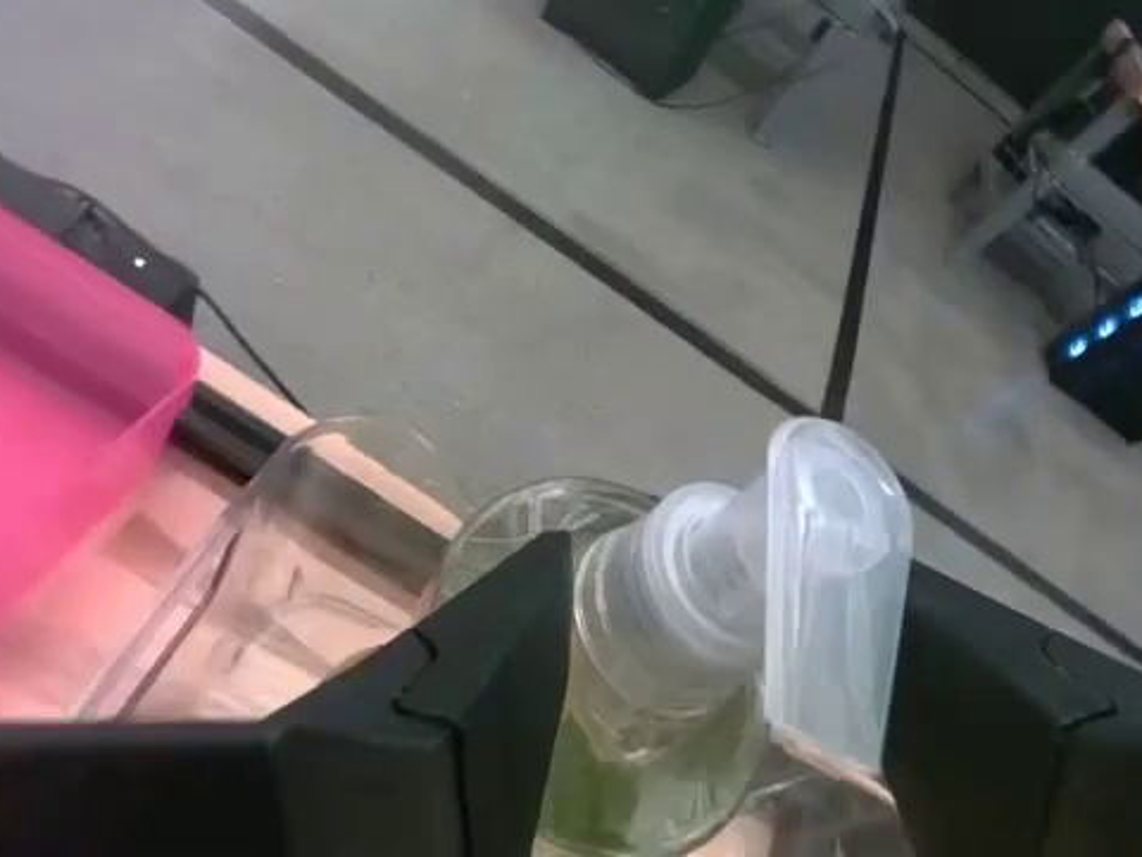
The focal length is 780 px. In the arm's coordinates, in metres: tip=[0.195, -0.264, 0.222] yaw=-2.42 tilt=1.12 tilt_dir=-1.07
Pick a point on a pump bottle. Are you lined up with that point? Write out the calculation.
Pump bottle: pixel (679, 691)
Going straight down, the gripper lands at: (706, 560)
Error right in the image ≈ -0.004 m
Error up in the image ≈ -0.019 m
Image right, in the arm's axes = (cos(yaw), sin(yaw)) = (cos(-2.42), sin(-2.42)) = (-0.751, -0.661)
Image up, in the arm's axes = (-sin(yaw), cos(yaw)) = (0.661, -0.751)
Move = error right × image right + error up × image up = -0.004 × (-0.751, -0.661) + (-0.019) × (0.661, -0.751) = (-0.010, 0.017) m
New position = tip + move = (0.195, -0.264) + (-0.010, 0.017) = (0.185, -0.247) m
Length of the move = √((-0.010)² + 0.017²) = 0.01972 m
Lined up (within 0.02 m)? 0.01972 < 0.02, so yes
